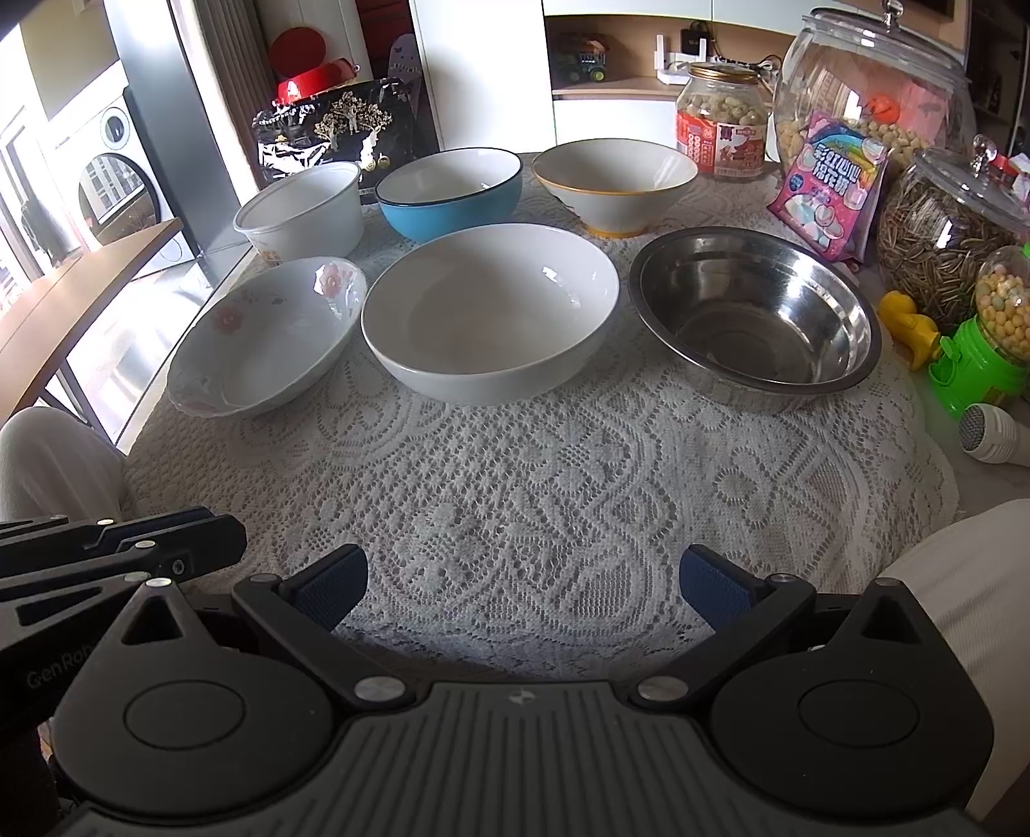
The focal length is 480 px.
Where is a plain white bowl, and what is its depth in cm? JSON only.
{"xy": [488, 308], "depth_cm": 36.0}
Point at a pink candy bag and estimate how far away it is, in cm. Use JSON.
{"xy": [831, 188], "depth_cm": 35.3}
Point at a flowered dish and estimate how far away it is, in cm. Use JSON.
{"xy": [263, 335], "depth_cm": 37.8}
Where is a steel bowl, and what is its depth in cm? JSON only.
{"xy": [753, 308], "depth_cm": 33.4}
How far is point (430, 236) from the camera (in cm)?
38.5
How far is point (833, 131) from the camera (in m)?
0.328
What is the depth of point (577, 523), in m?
0.247
